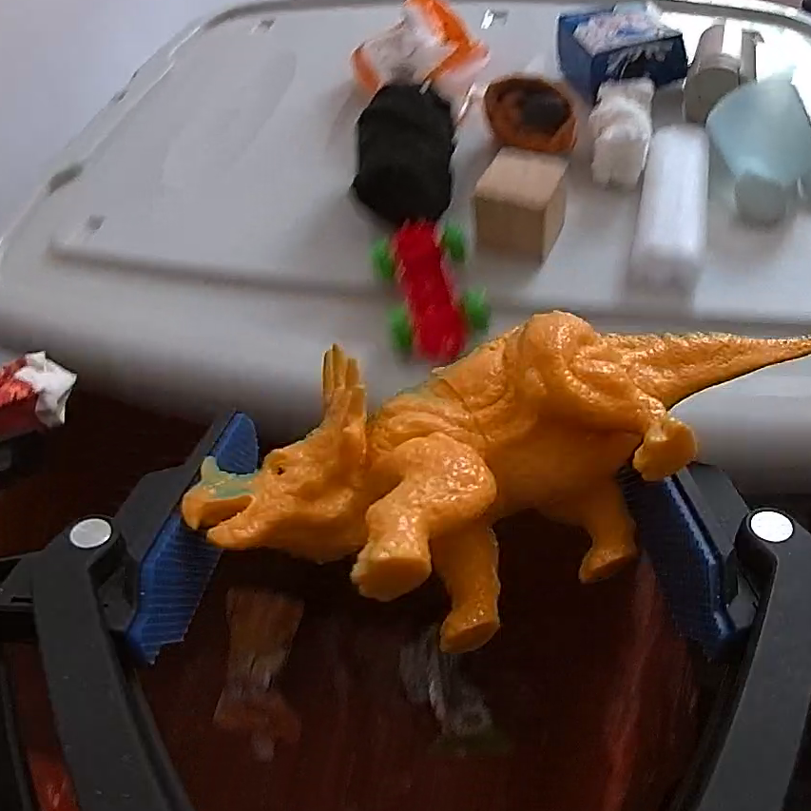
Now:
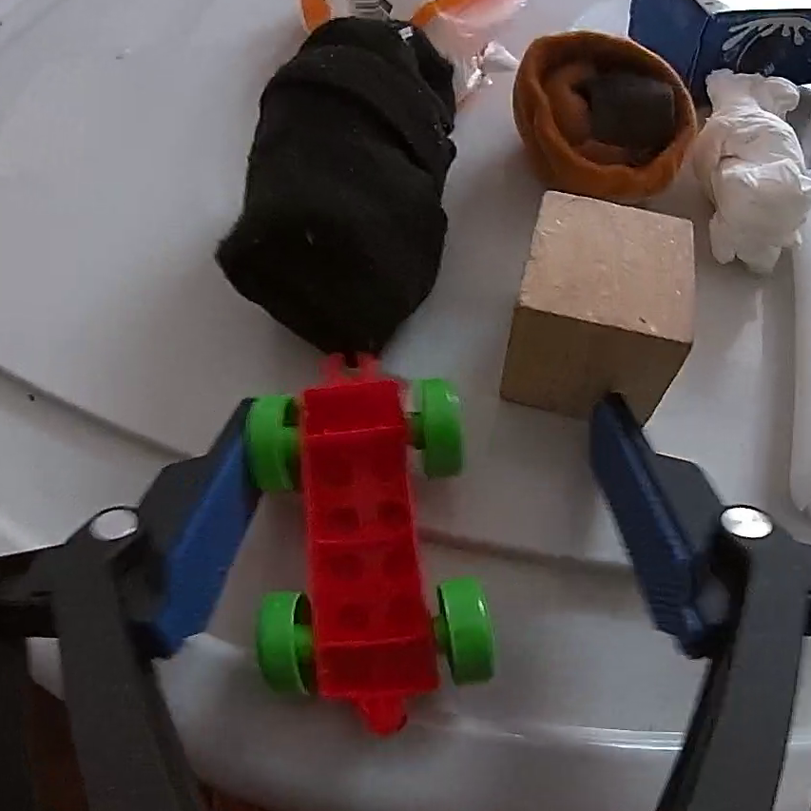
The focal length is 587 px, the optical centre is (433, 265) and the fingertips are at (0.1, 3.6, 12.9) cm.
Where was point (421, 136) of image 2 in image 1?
[439, 135]
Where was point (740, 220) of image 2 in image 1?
[604, 159]
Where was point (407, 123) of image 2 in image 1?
[431, 129]
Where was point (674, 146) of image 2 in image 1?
[564, 127]
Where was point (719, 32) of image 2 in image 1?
[601, 63]
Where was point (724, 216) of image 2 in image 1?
[597, 158]
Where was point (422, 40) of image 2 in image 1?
[433, 91]
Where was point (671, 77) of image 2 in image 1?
[564, 93]
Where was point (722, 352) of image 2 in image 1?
[601, 222]
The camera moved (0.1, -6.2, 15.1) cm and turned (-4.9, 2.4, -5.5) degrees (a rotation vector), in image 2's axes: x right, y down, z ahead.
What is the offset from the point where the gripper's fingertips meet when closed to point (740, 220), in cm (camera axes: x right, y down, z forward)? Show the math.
Same point in image 1: (604, 159)
Lens distortion: too large to triangulate
Estimated depth: about 14.5 cm
Right of the camera: about 8.4 cm
Down from the camera: about -1.2 cm
From the fingertips = (right, down, depth) - fingertips = (8.4, -1.2, 14.5) - (0.1, 3.6, 12.9) = (8.3, -4.8, 1.6) cm
Is that point where the fingertips would close? no
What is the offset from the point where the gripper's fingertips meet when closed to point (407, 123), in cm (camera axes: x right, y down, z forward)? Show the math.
Same point in image 1: (431, 129)
Lens distortion: too large to triangulate
Estimated depth: about 13.5 cm
Right of the camera = (x - centre x) * depth / focal length = (407 - 433) * 13.5 / 587 = -0.6 cm
Down from the camera = (y - centre y) * depth / focal length = (123 - 265) * 13.5 / 587 = -3.3 cm
From the fingertips = (right, down, depth) - fingertips = (-0.6, -3.3, 13.5) - (0.1, 3.6, 12.9) = (-0.7, -6.9, 0.6) cm
Is that point where the fingertips would close? no
